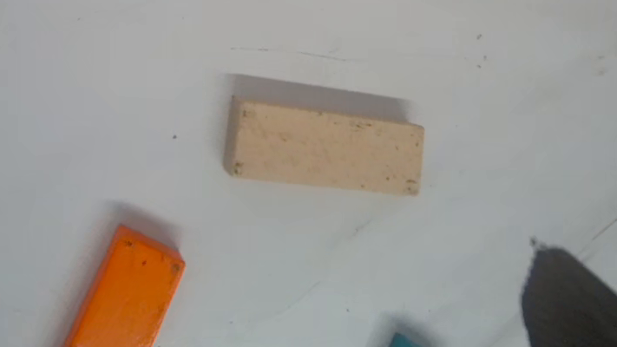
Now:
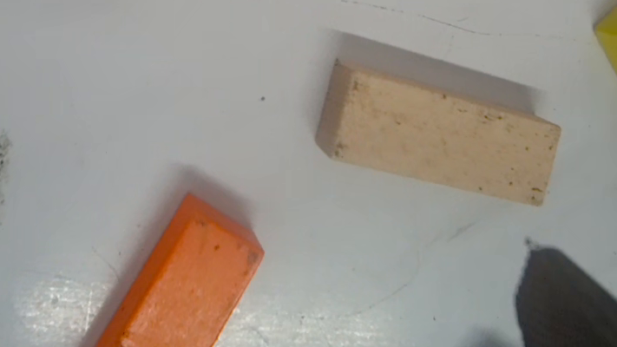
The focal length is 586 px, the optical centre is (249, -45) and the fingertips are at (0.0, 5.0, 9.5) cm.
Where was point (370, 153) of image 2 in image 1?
[264, 168]
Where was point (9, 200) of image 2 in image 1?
out of view
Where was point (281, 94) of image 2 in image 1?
[188, 131]
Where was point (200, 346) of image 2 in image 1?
out of view
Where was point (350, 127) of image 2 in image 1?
[244, 148]
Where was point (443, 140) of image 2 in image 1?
[324, 149]
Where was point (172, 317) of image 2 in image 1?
[111, 329]
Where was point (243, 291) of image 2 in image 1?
[170, 299]
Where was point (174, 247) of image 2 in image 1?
[108, 267]
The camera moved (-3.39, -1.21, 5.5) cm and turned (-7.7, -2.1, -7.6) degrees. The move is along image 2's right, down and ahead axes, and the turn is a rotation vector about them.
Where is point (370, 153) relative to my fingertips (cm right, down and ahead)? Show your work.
Match in image 1: (264, 168)
Lens distortion: small
Corrected for the turn = (264, 168) rotated by (7.7, 2.1, 7.6) degrees = (262, 84)
Disparity in x = 262 - 370 = -108 px
Pixels from centre = 262 - 249 = 13 px
Depth = (focal length · move right - pixels from centre · move ahead) / disparity = (586 · (-3.39) - 13 · 5.5) / (-108) = (-1986.54 - 71.5) / (-108) = -2058.04 / (-108) = 19.1 cm
Right of the camera ≈ 4.0 cm
Down from the camera ≈ 6.1 cm
Offset = (right, down, depth) - fingertips = (4.0, 6.1, 19.1) - (0.0, 5.0, 9.5) = (4.0, 1.1, 9.6) cm
Between the fingers? no
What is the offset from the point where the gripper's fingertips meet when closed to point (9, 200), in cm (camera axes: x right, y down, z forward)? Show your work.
Match in image 1: out of view, so can't triangulate
Depth ≈ 18.1 cm
Right of the camera ≈ -7.4 cm
Down from the camera ≈ 7.1 cm
Offset = (right, down, depth) - fingertips = (-7.4, 7.1, 18.1) - (0.0, 5.0, 9.5) = (-7.4, 2.1, 8.6) cm
Between the fingers? no
